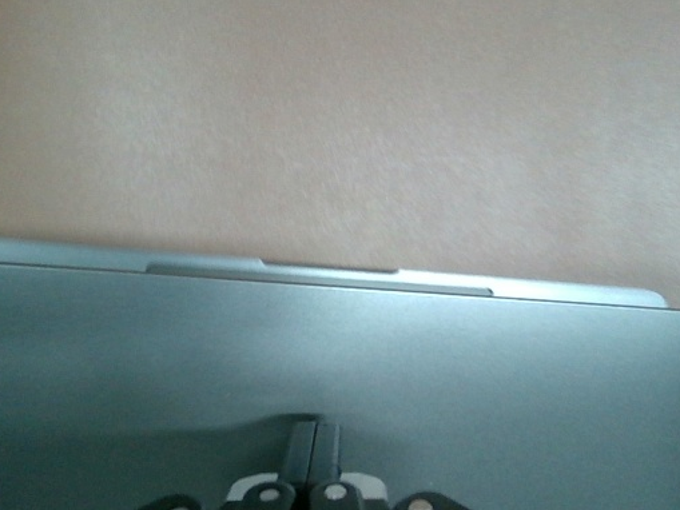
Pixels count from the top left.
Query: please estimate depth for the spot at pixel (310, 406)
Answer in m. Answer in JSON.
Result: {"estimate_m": 0.17}
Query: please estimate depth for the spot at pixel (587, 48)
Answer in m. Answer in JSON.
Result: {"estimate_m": 0.22}
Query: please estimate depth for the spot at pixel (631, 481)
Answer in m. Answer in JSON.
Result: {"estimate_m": 0.19}
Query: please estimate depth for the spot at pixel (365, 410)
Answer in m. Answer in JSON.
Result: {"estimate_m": 0.17}
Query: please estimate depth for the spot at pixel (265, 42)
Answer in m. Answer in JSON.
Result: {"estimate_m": 0.19}
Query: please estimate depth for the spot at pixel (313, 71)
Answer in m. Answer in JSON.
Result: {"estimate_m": 0.20}
